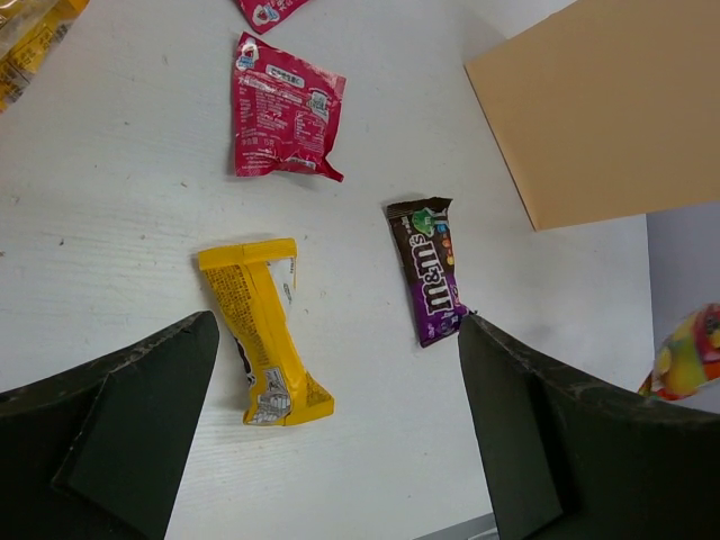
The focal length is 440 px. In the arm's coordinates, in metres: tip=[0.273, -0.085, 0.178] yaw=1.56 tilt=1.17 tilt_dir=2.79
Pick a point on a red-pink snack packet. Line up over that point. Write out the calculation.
Red-pink snack packet: pixel (286, 98)
Spot straight below the gripper: (183, 335)
Offset right in the image ≈ 0.057 m
Offset up in the image ≈ 0.176 m
Image right, in the arm's axes = (cos(yaw), sin(yaw)) = (cos(1.56), sin(1.56)) = (0.011, 1.000)
Image up, in the arm's axes = (-sin(yaw), cos(yaw)) = (-1.000, 0.011)
Move = offset right * image right + offset up * image up = 0.057 * (0.011, 1.000) + 0.176 * (-1.000, 0.011) = (-0.175, 0.059) m
Goal = tip + move = (0.273, -0.085) + (-0.175, 0.059) = (0.098, -0.026) m
Length of the move = sqrt((-0.175)^2 + 0.059^2) = 0.185 m
Lined up before the move (within 0.02 m)? 0.185 >= 0.02, so no
